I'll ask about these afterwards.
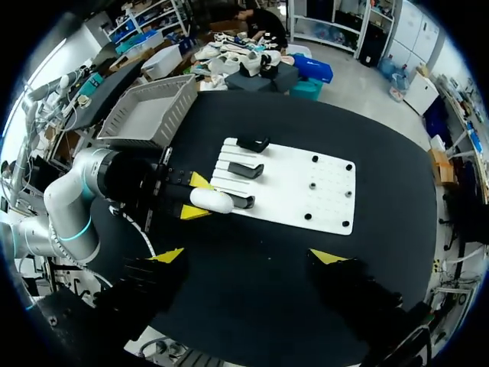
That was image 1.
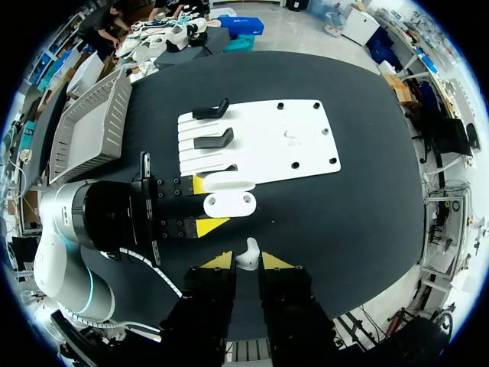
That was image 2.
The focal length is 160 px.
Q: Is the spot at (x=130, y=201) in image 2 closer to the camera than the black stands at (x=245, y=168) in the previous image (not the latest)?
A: yes
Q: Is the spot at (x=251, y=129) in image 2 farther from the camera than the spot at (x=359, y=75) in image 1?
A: no
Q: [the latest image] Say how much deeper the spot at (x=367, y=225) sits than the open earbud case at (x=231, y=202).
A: 130mm
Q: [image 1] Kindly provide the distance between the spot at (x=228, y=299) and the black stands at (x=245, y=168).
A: 258mm
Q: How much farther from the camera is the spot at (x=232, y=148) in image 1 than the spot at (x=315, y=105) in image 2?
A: 69mm
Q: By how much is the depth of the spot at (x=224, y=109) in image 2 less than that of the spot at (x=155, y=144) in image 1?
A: 87mm
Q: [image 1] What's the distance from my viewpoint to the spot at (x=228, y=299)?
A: 263mm
